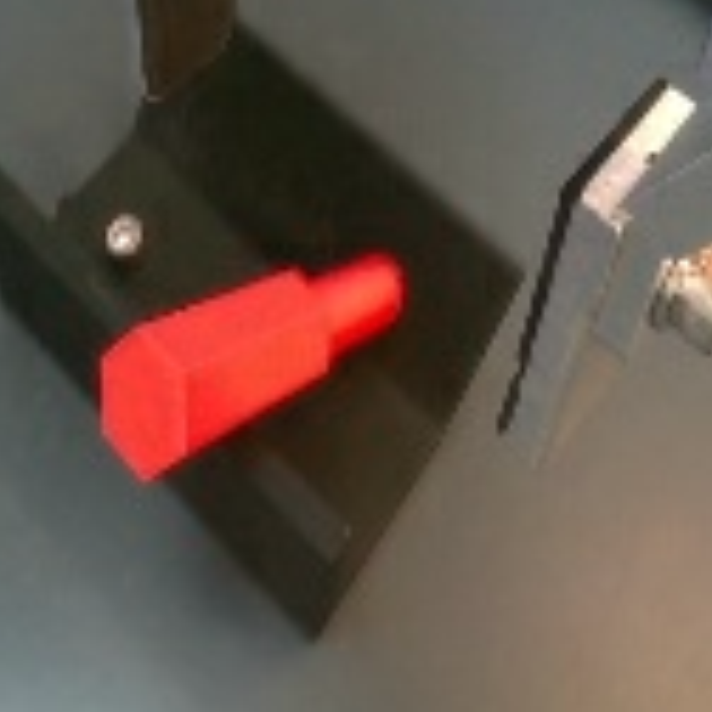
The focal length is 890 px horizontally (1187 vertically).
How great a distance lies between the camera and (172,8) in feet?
0.522

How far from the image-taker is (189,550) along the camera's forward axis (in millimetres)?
234

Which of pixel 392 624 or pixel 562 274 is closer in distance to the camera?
pixel 562 274

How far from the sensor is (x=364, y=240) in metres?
0.250

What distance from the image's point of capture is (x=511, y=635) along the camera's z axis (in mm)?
237

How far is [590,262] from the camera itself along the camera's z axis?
4.28 inches

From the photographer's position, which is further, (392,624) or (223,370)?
(392,624)

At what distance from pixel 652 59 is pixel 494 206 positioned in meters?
0.082

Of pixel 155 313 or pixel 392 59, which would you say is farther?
pixel 392 59

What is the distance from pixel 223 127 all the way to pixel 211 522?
0.090 m

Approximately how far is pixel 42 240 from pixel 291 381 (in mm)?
67

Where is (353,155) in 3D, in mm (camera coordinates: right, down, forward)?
(-1, -41, 246)

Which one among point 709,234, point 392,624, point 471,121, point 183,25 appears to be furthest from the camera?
point 471,121

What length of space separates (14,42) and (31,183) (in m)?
0.046

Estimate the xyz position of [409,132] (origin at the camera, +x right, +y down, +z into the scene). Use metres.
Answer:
(0.017, -0.055, 0.297)

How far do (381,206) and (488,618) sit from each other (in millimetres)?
88

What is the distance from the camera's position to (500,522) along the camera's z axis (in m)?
0.249

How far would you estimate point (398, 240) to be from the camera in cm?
24.5

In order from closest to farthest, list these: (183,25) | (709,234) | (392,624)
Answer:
(709,234)
(183,25)
(392,624)

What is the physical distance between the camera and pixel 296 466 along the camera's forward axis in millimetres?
239

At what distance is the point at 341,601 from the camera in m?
0.234

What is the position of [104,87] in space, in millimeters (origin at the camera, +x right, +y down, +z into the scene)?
(-83, -67, 288)

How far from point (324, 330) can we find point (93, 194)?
0.099 m
